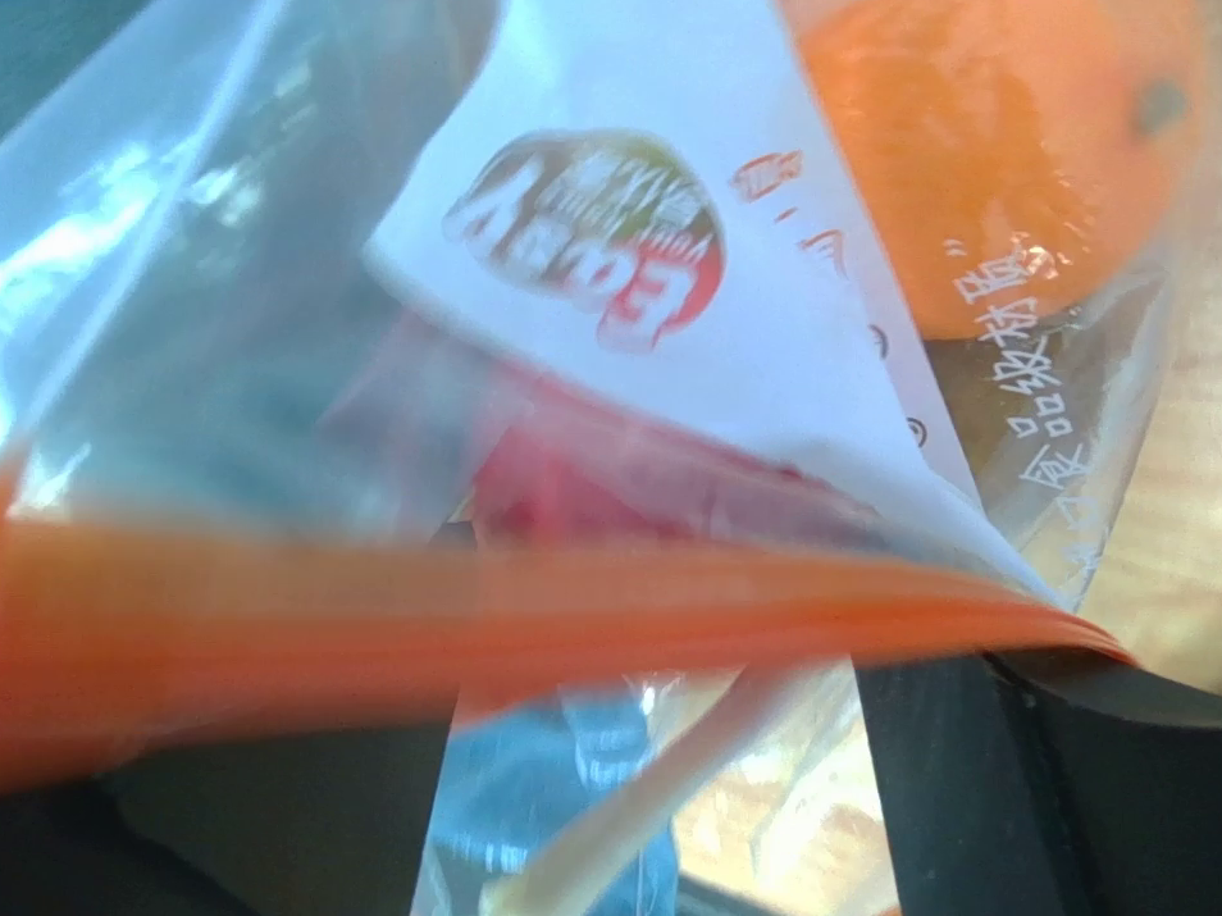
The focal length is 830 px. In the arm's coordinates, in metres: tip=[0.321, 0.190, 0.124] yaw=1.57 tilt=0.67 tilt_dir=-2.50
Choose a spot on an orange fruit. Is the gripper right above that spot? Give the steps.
Orange fruit: at (1004, 149)
Where the gripper would land: (819, 388)
Error right in the image ~ 0.043 m
Error up in the image ~ 0.066 m
Image right, in the arm's axes = (cos(yaw), sin(yaw)) = (cos(1.57), sin(1.57)) = (0.001, 1.000)
Image up, in the arm's axes = (-sin(yaw), cos(yaw)) = (-1.000, 0.001)
Move = error right * image right + error up * image up = 0.043 * (0.001, 1.000) + 0.066 * (-1.000, 0.001) = (-0.066, 0.043) m
New position = tip + move = (0.321, 0.190) + (-0.066, 0.043) = (0.255, 0.233) m
Length of the move = sqrt((-0.066)**2 + 0.043**2) = 0.079 m
Lined up (within 0.02 m)? 0.079 >= 0.02, so no
